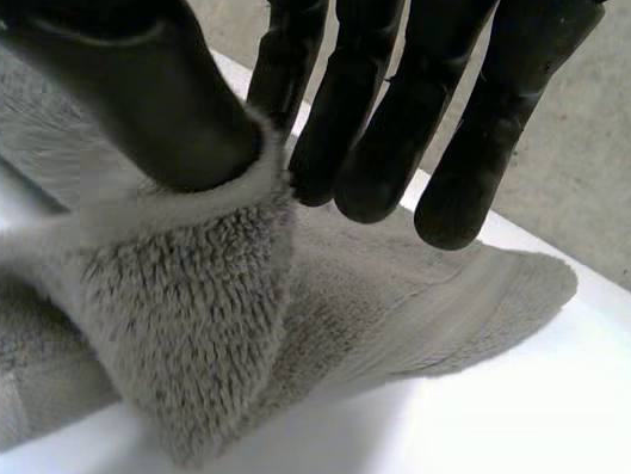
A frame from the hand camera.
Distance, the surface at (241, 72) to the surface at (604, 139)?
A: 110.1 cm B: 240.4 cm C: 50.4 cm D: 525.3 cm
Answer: C
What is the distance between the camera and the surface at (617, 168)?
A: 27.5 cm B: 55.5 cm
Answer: B
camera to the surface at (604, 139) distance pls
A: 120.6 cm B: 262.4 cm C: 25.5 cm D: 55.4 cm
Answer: D
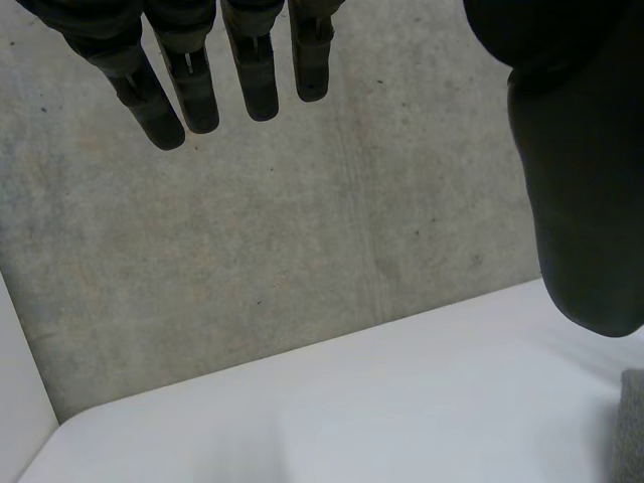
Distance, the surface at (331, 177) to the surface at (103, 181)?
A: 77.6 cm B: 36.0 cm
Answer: B
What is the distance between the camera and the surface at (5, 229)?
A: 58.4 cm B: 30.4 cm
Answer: A
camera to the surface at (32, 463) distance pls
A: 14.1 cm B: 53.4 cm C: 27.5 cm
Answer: B
